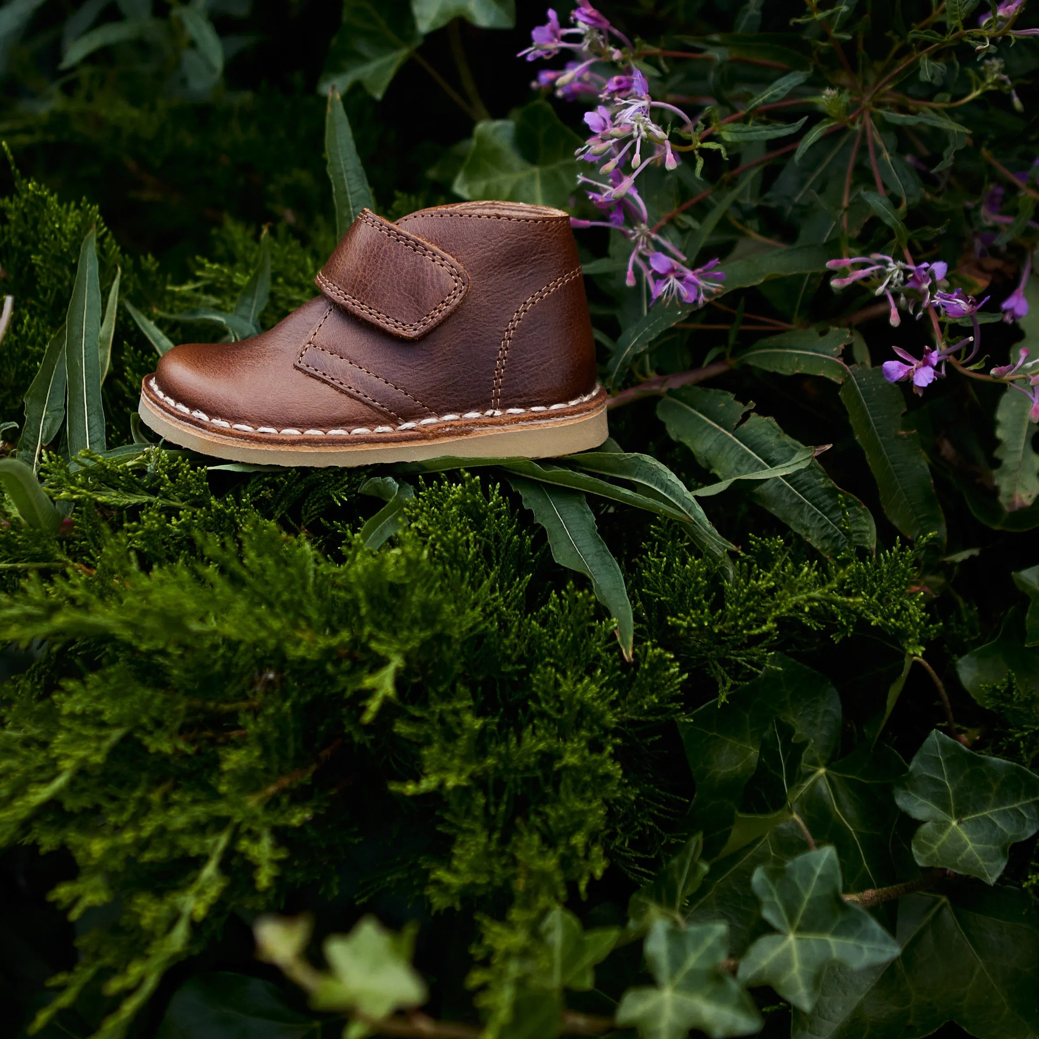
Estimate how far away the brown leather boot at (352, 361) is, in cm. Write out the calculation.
Opposite edges: (141, 384), (596, 363)
Actual size ≈ 15.2 cm
Size in the image = √((596 - 141)² + (384 - 363)²) = 455 px
Focal length ≈ 2710 px
Distance = focal length × actual size / size in the image = 2710 × 15.2 / 455 = 90.5 cm
